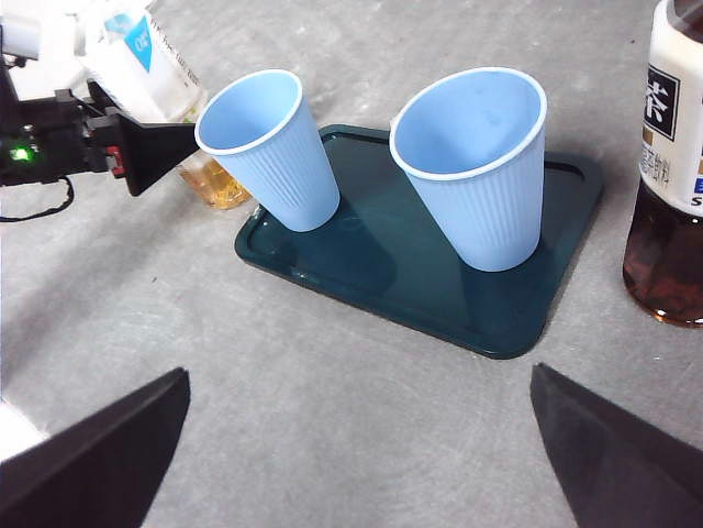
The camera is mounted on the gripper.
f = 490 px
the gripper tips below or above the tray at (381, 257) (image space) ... below
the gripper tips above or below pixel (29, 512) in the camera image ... above
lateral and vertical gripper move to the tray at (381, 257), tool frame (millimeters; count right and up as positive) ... (16, -59)
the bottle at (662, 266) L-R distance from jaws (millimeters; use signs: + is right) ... 143
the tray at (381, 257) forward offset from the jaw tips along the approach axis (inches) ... 9.5
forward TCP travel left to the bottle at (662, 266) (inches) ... 4.6
